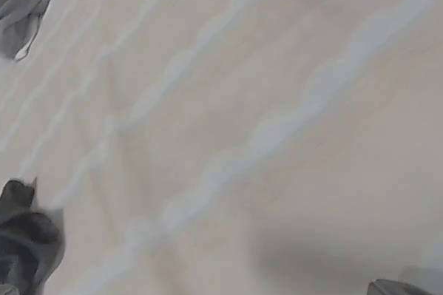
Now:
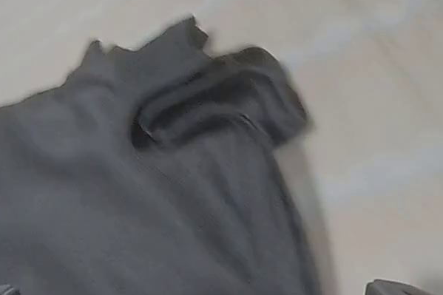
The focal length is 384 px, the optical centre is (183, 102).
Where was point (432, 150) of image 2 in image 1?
[108, 266]
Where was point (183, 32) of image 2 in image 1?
[8, 194]
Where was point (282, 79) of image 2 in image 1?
[47, 224]
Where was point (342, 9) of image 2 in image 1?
[82, 151]
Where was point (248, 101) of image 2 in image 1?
[28, 247]
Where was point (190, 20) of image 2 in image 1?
[12, 182]
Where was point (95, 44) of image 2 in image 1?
out of view
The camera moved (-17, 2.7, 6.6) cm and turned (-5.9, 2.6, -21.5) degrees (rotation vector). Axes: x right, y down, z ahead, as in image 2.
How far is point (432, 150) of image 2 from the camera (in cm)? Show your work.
Same point in image 1: (108, 266)
Lens distortion: too large to triangulate
Estimated depth: about 13.2 cm
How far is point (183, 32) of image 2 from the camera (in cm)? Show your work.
Same point in image 1: (8, 194)
Lens distortion: too large to triangulate
Estimated depth: about 22.6 cm
